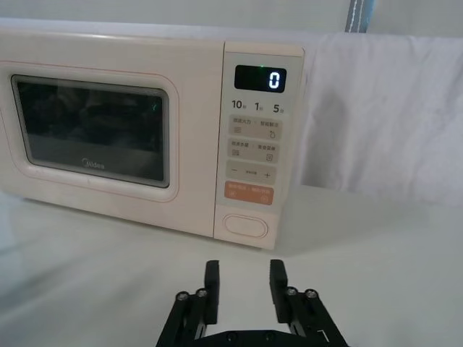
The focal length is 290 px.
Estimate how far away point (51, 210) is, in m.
0.431
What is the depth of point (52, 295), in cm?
29.1
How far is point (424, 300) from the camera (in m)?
0.324
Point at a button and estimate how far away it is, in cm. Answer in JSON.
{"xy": [244, 225], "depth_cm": 35.9}
